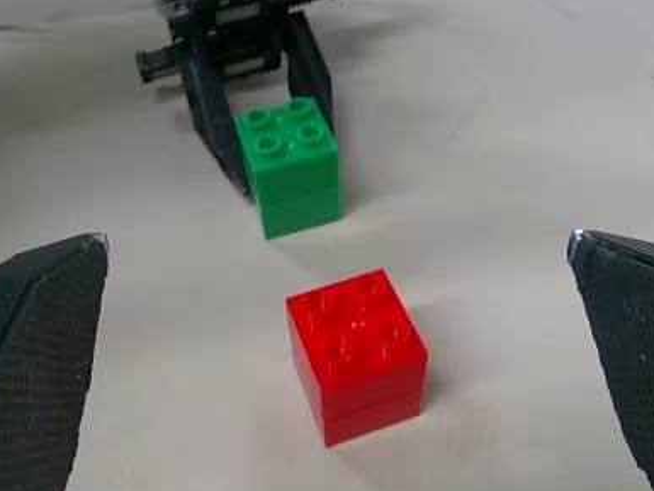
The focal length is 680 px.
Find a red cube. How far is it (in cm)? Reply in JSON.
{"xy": [357, 345], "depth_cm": 17.8}
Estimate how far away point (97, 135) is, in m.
0.301
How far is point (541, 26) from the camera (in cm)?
33.8
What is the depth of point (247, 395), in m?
0.207
